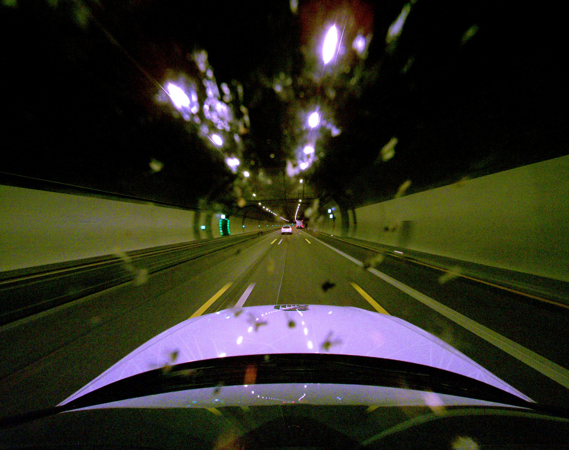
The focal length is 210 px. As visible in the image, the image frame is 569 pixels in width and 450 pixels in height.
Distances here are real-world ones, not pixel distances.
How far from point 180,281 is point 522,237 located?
9.83 meters

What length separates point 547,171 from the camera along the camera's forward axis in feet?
18.0

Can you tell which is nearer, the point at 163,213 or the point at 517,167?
the point at 517,167

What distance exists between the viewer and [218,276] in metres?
6.42

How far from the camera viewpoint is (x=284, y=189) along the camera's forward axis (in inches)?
1160

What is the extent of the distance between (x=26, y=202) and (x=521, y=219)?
664 inches

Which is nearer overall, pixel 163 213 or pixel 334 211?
pixel 163 213

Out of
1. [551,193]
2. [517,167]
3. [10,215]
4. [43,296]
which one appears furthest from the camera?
[10,215]

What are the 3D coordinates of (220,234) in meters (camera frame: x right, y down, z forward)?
(-9.05, 1.36, 28.44)

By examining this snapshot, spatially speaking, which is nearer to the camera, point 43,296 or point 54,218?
point 43,296

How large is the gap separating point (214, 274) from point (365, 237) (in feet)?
49.2

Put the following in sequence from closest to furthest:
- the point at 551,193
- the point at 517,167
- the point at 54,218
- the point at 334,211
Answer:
the point at 551,193, the point at 517,167, the point at 54,218, the point at 334,211

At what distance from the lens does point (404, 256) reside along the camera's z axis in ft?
31.5

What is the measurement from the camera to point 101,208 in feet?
36.9

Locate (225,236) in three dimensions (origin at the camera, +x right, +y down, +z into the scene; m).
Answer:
(-9.01, 1.76, 30.40)

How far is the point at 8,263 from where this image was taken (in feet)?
24.5

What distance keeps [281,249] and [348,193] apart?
36.4 feet

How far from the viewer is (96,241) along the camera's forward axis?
10.9 m

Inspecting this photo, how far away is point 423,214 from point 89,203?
16.7 metres

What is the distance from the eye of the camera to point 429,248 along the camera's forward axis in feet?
32.9

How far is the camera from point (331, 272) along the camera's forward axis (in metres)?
6.73

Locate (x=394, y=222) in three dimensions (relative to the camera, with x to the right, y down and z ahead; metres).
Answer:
(6.90, -0.10, 13.83)

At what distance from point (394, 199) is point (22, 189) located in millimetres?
17419
